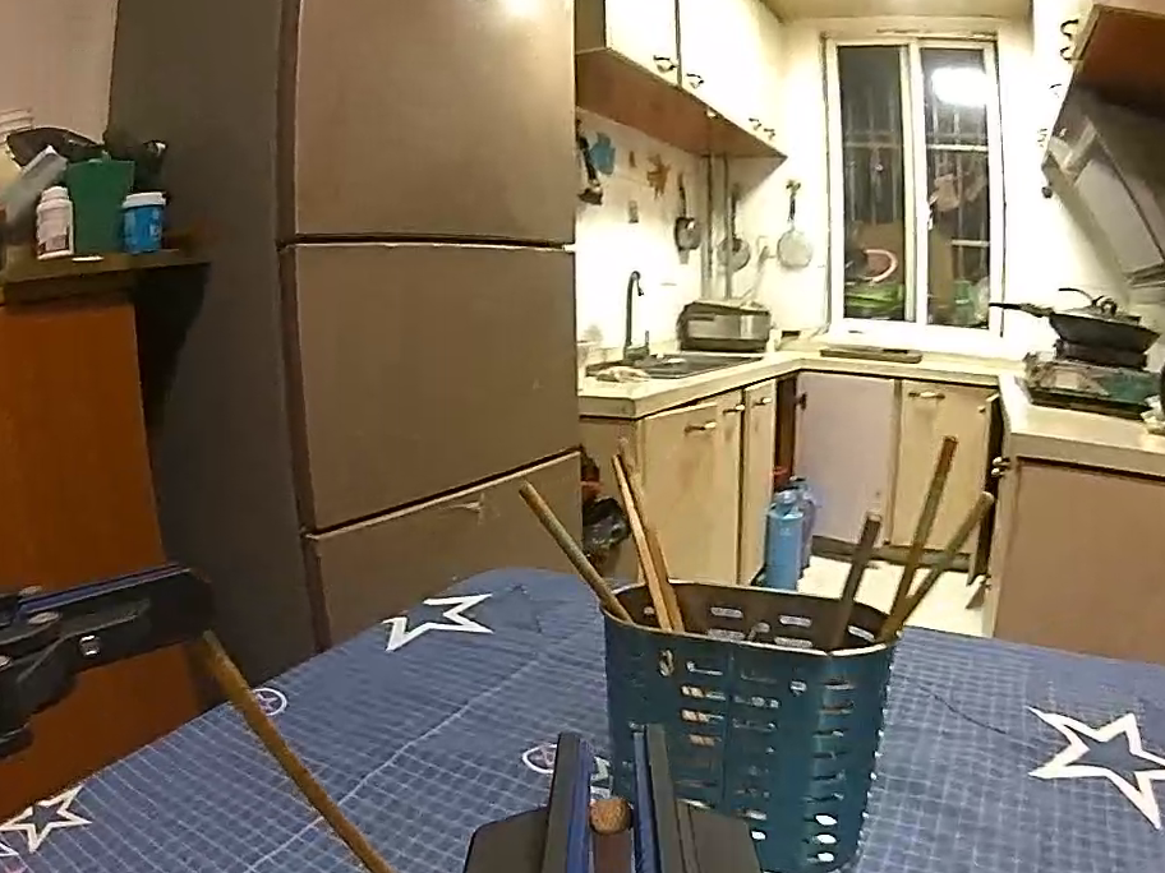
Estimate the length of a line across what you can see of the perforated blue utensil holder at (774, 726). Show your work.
True span ≈ 14.2 cm
Edge pixels: (608, 706), (877, 748)
Apparent span = √((877 - 608)² + (748 - 706)²) = 272 px
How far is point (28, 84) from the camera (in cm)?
86.1
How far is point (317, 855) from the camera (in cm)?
41.0
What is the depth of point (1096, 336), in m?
1.698
